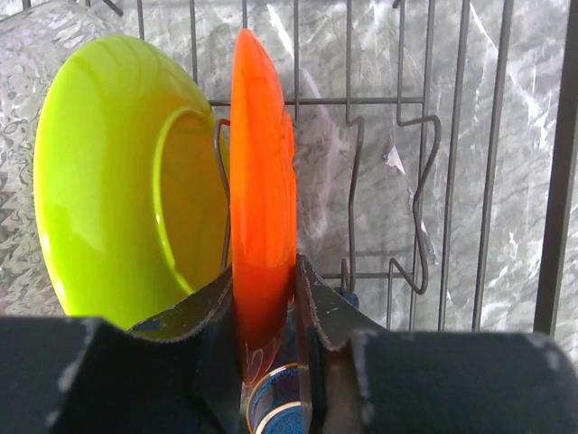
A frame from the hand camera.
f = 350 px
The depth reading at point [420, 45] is 22 cm.
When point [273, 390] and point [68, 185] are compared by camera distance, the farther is point [273, 390].
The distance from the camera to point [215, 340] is 9 cm.
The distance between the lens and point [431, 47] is 22 cm.
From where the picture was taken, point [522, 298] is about 25 cm away.
